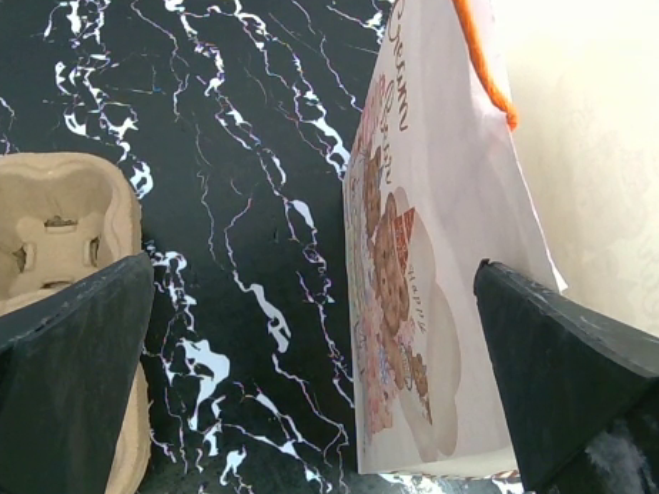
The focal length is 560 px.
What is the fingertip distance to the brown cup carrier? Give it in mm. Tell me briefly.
289 millimetres, roughly.
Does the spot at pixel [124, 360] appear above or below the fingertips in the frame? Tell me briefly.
The spot at pixel [124, 360] appears below the fingertips in the frame.
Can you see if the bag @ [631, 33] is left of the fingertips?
No.
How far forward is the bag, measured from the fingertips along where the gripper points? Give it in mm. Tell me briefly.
Around 131 millimetres forward.
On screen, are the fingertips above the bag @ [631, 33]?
No.
